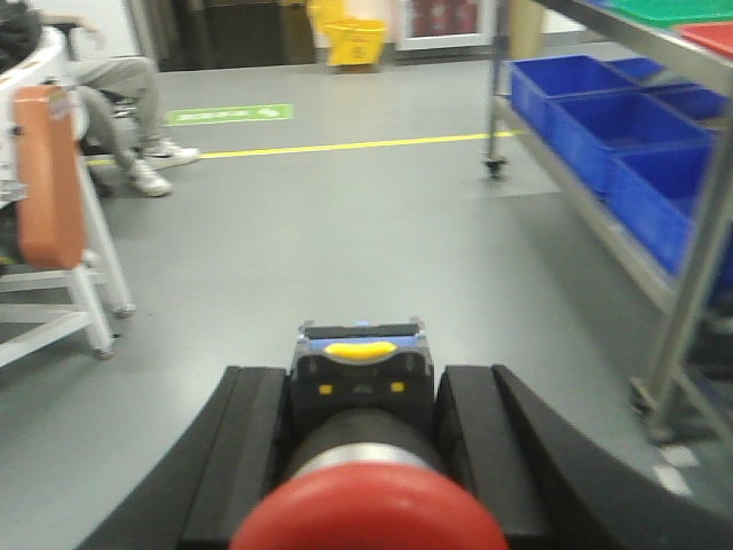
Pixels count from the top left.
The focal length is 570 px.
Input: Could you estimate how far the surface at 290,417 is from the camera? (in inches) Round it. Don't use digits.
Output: four inches
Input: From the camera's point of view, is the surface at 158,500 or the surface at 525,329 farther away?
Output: the surface at 525,329
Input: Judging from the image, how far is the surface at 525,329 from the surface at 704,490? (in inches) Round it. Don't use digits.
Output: twenty-five inches
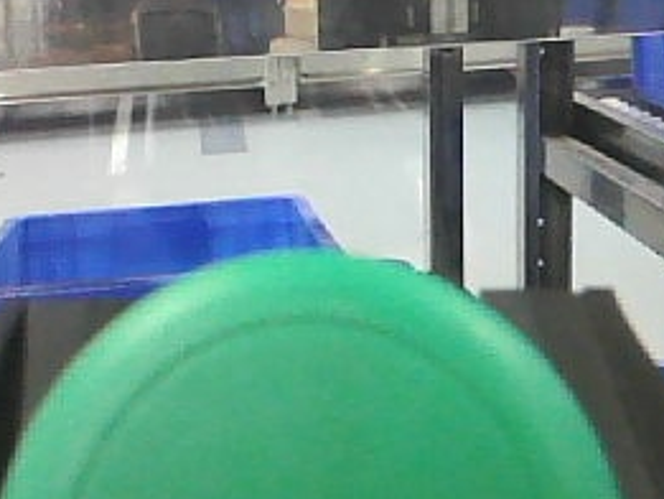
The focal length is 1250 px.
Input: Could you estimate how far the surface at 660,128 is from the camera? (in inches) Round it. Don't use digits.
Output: fifty inches
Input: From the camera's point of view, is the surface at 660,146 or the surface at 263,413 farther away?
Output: the surface at 660,146
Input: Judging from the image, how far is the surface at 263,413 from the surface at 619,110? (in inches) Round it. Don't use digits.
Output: fifty inches
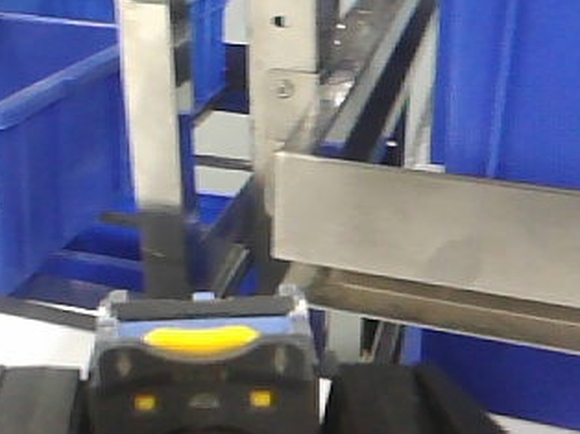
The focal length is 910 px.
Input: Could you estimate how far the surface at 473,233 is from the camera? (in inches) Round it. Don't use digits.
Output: twenty-one inches
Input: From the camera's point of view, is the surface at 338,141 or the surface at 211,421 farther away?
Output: the surface at 338,141
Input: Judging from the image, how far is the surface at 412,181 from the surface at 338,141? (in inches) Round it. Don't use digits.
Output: three inches
